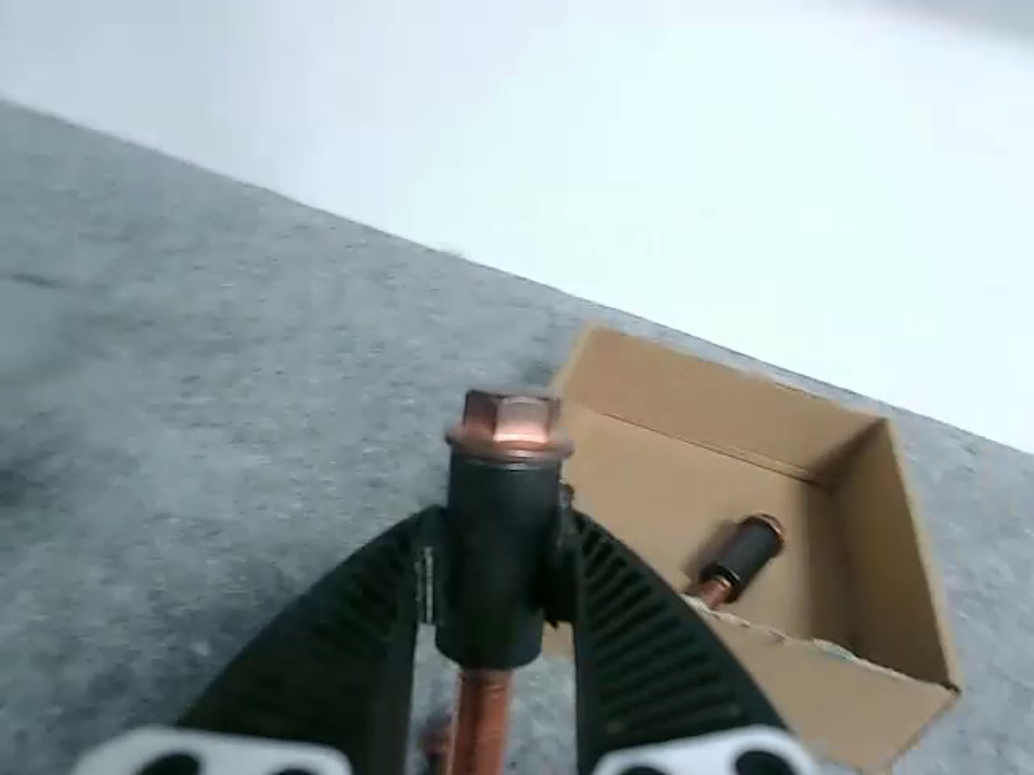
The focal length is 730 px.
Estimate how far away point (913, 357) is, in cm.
48.2
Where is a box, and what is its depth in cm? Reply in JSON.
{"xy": [690, 444], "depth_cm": 39.4}
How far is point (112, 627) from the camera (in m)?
0.227
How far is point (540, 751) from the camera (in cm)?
22.9
